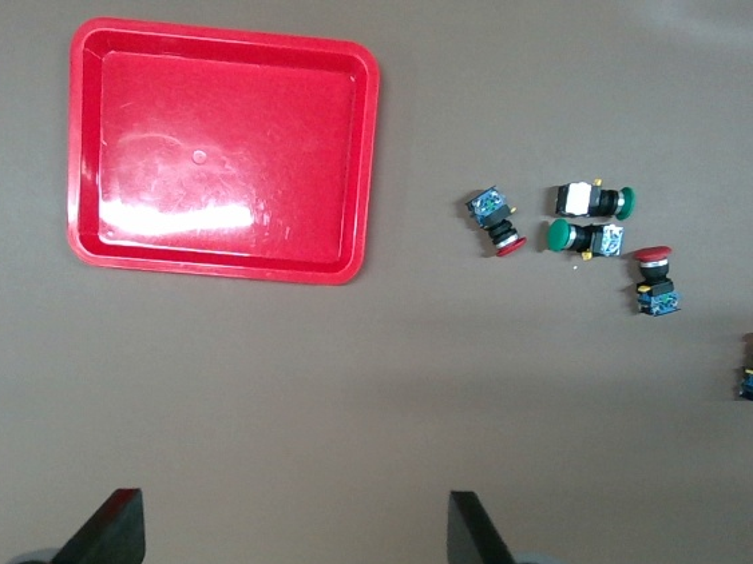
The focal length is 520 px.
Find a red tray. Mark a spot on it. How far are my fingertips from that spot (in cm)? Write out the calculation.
Where the fingertips would meet: at (296, 522), depth ≈ 16.4 cm
Red tray: at (222, 143), depth ≈ 59.4 cm
Ahead = object depth - fingertip depth = 59.4 - 16.4 = 43.0 cm
Right of the fingertips ≈ -11.2 cm
Down from the fingertips ≈ -27.3 cm
Total distance = sqrt(ahead^2 + right^2 + down^2) = sqrt(43.0^2 + (-11.2)^2 + (-27.3)^2) = 52.2 cm
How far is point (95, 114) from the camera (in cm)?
57.9
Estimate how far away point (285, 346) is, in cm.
63.1
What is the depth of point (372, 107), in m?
0.570
